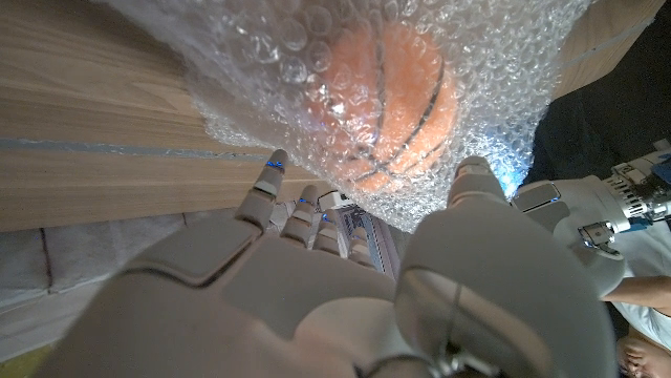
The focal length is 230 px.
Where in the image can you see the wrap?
(419, 63)

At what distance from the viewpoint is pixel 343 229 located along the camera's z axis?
84.9cm

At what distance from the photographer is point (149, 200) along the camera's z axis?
36.2cm

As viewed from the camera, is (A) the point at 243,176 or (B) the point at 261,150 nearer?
(B) the point at 261,150

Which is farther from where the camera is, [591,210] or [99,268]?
[99,268]

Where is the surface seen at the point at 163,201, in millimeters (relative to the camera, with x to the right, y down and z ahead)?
(-290, 6, 382)

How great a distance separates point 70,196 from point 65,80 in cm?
21.6

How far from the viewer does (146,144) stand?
231mm

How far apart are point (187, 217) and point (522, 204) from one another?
0.568 meters

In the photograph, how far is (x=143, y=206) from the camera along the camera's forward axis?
37.8 centimetres

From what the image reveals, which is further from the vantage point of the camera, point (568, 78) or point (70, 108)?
point (568, 78)

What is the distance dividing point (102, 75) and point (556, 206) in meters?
0.420

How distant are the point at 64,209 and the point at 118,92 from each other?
264 millimetres

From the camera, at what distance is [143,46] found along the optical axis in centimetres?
14.1

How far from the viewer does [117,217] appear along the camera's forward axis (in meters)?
0.394

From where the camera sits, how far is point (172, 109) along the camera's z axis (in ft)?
0.650

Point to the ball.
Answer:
(388, 100)

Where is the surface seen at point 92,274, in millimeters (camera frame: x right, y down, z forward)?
(-386, 111, 364)

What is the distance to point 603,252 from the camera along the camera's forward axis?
233mm
